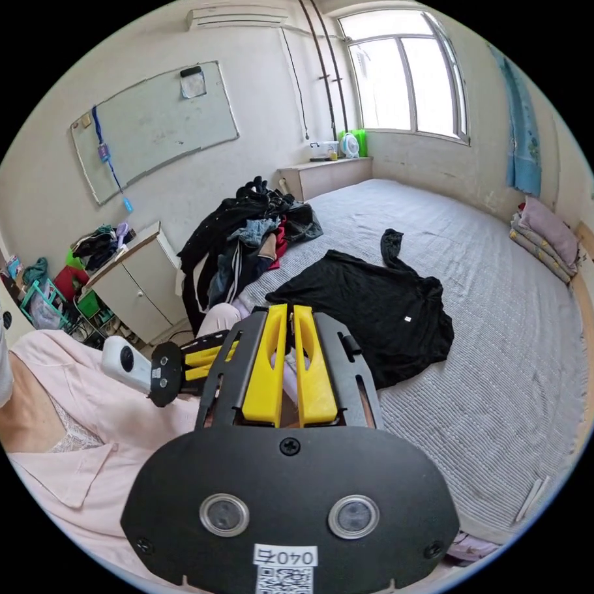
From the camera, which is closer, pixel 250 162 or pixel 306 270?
pixel 306 270

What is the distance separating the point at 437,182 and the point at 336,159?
3.792 ft

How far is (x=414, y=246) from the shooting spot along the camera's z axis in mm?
805

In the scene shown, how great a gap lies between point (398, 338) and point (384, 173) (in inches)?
92.30

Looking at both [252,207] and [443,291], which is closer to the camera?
[443,291]

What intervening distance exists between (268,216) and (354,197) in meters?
0.971

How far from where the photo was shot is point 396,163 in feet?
5.469

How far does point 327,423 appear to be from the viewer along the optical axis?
56 mm

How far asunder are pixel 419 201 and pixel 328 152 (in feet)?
3.749

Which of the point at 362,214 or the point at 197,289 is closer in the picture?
the point at 197,289

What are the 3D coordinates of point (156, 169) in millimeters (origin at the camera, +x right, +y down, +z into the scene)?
(-1208, -1122, 1066)

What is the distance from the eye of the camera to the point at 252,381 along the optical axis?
0.221 feet

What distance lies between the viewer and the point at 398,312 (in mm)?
545

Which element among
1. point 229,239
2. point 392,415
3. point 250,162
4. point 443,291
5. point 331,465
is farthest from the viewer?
point 250,162

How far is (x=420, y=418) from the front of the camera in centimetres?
32.5

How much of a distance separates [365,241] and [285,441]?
38.56 inches

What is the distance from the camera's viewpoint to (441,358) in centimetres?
40.9

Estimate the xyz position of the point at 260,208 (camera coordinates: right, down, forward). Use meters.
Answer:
(-0.175, -0.426, 0.812)

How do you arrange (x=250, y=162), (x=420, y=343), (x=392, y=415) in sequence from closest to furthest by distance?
(x=392, y=415), (x=420, y=343), (x=250, y=162)

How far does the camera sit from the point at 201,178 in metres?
1.354

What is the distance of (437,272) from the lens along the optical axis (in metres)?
0.653

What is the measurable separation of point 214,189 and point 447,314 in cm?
198.1

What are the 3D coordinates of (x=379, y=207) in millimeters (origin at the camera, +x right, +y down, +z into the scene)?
(631, -682, 1214)
